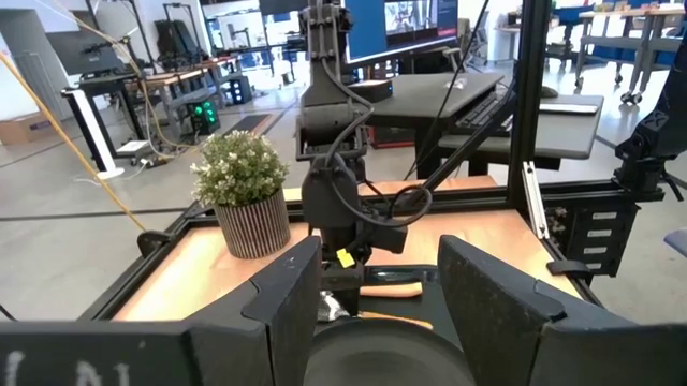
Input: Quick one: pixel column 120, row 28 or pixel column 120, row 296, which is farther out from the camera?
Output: From the camera's viewpoint, the farther of pixel column 120, row 296 and pixel column 120, row 28 is pixel column 120, row 28.
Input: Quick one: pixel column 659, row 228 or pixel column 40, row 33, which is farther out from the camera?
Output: From the camera's viewpoint, the farther of pixel column 40, row 33 and pixel column 659, row 228 is pixel column 40, row 33.
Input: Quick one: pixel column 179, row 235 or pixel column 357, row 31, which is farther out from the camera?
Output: From the camera's viewpoint, the farther of pixel column 357, row 31 and pixel column 179, row 235 is pixel column 357, row 31.
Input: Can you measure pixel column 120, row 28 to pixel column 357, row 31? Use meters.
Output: Going straight from pixel column 120, row 28 to pixel column 357, row 31 covers 5.271 m.
